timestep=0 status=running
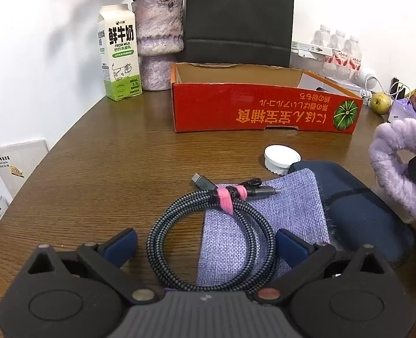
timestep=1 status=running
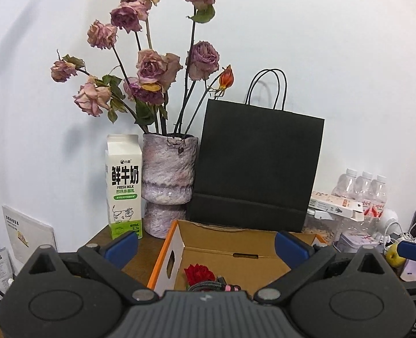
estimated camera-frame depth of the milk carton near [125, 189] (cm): 42
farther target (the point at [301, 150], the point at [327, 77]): point at [327, 77]
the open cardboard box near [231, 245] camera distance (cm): 44
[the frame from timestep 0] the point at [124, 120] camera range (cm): 34
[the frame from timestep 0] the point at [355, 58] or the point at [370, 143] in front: point at [370, 143]
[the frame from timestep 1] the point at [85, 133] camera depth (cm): 58
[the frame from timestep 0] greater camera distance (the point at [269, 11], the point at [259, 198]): point at [269, 11]
